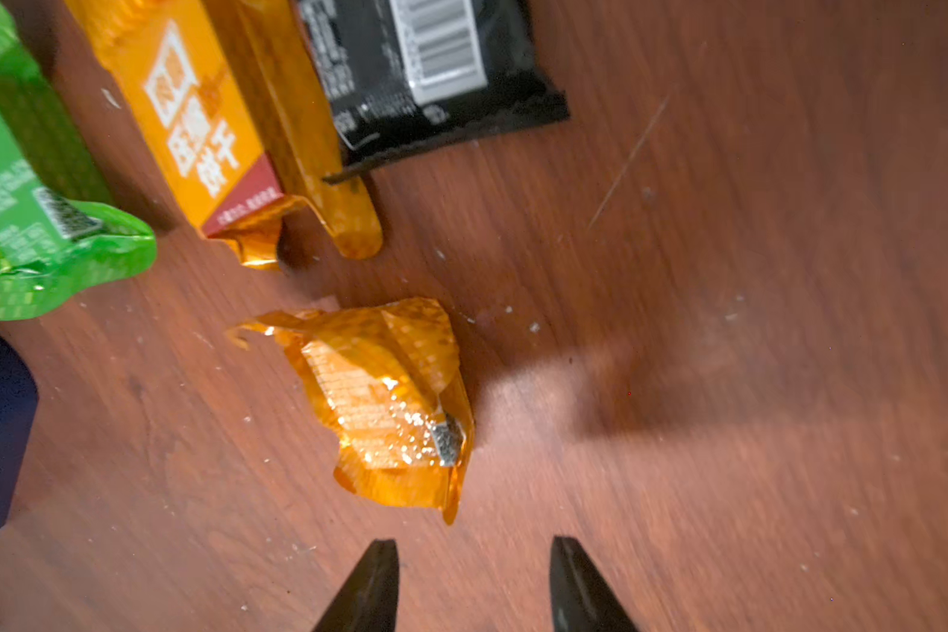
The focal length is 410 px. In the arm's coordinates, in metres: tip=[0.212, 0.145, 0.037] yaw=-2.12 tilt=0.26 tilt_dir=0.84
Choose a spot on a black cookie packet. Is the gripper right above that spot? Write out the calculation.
Black cookie packet: pixel (433, 78)
Where the gripper would land: (509, 477)
Error right in the image ≈ -0.012 m
Error up in the image ≈ 0.095 m
Image right, in the arm's axes = (cos(yaw), sin(yaw)) = (cos(-2.12), sin(-2.12)) = (-0.522, -0.853)
Image up, in the arm's axes = (-sin(yaw), cos(yaw)) = (0.853, -0.522)
Move = error right × image right + error up × image up = -0.012 × (-0.522, -0.853) + 0.095 × (0.853, -0.522) = (0.087, -0.039) m
Target = tip + move = (0.212, 0.145) + (0.087, -0.039) = (0.299, 0.106) m
Length of the move = √(0.087² + (-0.039)²) = 0.095 m
Lined up (within 0.02 m)? 0.095 ≥ 0.02, so no
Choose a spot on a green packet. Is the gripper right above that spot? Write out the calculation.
Green packet: pixel (3, 155)
Where the gripper would land: (509, 477)
Error right in the image ≈ -0.134 m
Error up in the image ≈ 0.082 m
Image right, in the arm's axes = (cos(yaw), sin(yaw)) = (cos(-2.12), sin(-2.12)) = (-0.522, -0.853)
Image up, in the arm's axes = (-sin(yaw), cos(yaw)) = (0.853, -0.522)
Move = error right × image right + error up × image up = -0.134 × (-0.522, -0.853) + 0.082 × (0.853, -0.522) = (0.140, 0.071) m
Target = tip + move = (0.212, 0.145) + (0.140, 0.071) = (0.352, 0.216) m
Length of the move = √(0.140² + 0.071²) = 0.157 m
Lined up (within 0.02 m)? 0.157 ≥ 0.02, so no
